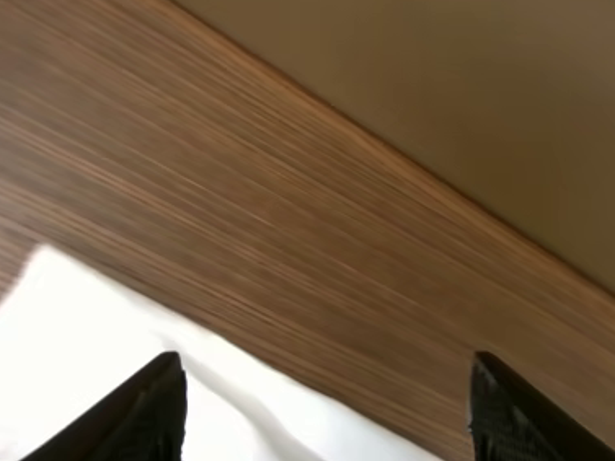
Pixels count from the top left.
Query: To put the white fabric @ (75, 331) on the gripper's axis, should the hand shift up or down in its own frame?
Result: It's down in the gripper's frame.
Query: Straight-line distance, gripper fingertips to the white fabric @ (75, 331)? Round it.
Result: About 0.15m straight-line.
